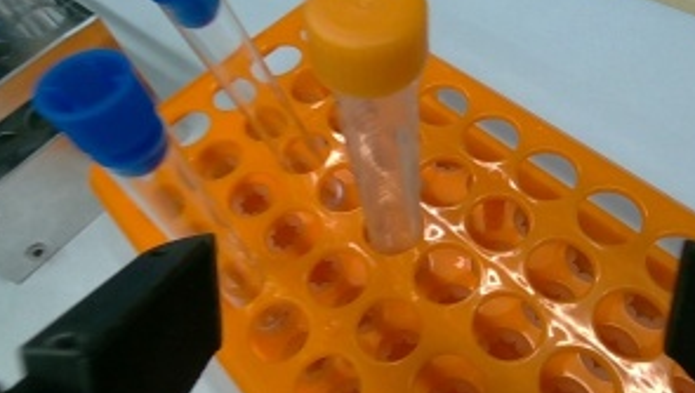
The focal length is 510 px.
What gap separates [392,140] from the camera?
0.10m

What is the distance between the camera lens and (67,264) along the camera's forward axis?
9.44 inches

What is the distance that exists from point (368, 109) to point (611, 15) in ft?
0.70

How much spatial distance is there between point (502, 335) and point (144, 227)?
0.396ft

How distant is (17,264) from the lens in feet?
0.77

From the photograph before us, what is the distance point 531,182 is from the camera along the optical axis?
0.506 feet

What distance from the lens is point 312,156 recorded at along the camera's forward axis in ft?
0.58

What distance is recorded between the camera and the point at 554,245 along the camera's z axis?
5.60 inches

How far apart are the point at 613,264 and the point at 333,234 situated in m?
0.08

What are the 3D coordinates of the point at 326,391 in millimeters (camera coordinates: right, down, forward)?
(-6, 53, 136)

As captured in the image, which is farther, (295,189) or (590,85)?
(590,85)

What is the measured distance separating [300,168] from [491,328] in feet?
0.27

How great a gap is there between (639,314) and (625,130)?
108 mm

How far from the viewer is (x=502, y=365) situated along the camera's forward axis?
4.97 inches

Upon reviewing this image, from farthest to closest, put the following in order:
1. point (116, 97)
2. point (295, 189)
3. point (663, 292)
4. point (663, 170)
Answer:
point (663, 170), point (295, 189), point (663, 292), point (116, 97)

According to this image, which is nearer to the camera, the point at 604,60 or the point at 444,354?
the point at 444,354

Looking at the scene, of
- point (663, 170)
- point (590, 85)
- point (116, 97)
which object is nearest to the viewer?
point (116, 97)

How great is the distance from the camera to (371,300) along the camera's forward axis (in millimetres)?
144

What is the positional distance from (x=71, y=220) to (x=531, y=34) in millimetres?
236

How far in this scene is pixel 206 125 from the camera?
20.1cm

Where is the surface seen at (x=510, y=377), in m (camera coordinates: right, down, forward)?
(0.041, 0.046, 0.124)

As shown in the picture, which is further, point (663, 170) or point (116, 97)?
point (663, 170)

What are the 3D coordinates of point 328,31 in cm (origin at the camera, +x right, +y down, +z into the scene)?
(-0.3, -2.6, 8.3)
